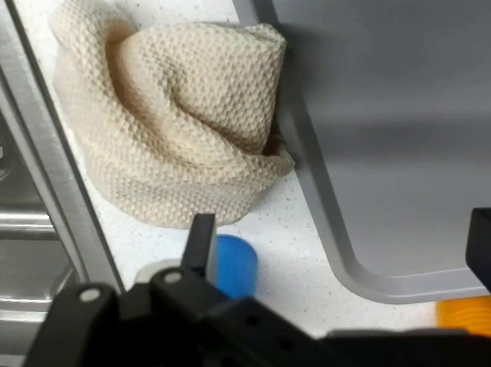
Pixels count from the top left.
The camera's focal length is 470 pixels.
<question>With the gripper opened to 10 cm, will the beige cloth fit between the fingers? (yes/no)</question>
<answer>No</answer>
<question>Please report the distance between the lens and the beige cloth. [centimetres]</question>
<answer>27.7</answer>
